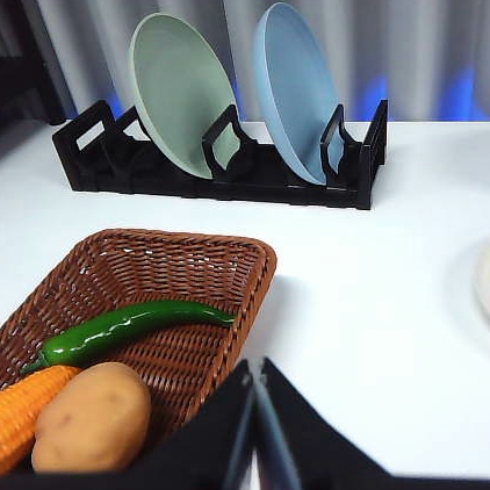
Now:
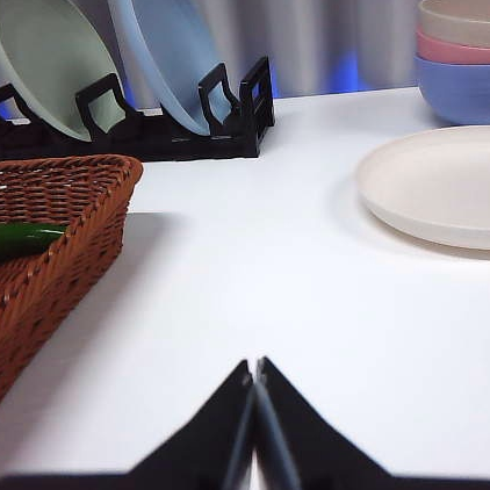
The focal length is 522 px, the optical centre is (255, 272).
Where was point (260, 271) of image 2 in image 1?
[379, 368]
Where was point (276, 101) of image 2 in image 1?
[386, 125]
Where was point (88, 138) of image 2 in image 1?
[210, 176]
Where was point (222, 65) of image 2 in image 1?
[340, 106]
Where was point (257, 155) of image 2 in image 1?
[369, 206]
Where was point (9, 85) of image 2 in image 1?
[133, 108]
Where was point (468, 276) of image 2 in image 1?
out of view
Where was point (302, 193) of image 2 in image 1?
[416, 268]
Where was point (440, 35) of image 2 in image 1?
out of view
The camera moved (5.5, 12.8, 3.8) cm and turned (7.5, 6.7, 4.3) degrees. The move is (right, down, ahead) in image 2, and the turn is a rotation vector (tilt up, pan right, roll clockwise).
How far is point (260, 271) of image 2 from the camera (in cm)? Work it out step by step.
Match in image 1: (379, 368)
Lens distortion: small
Corrected for the turn = (379, 368) rotated by (-7.5, -6.7, -4.3) degrees = (328, 430)
Shift in y = 430 - 271 = 159 px
Pixels from centre = 430 - 272 = 158 px
Depth = (focal length * move down - pixels from centre * move ahead) / shift = (522 * 12.8 - 158 * 3.8) / 159 = (6681.6 - 600.4) / 159 = 6081.2 / 159 = 38.2 cm
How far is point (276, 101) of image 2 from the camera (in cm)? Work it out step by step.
Match in image 1: (386, 125)
Lens distortion: small
Corrected for the turn = (386, 125) rotated by (-7.5, -6.7, -4.3) degrees = (312, 192)
Shift in y = 192 - 101 = 91 px
Pixels from centre = 192 - 272 = -80 px
Depth = (focal length * move down - pixels from centre * move ahead) / shift = (522 * 12.8 - (-80) * 3.8) / 91 = (6681.6 - (-304)) / 91 = 6985.6 / 91 = 76.8 cm
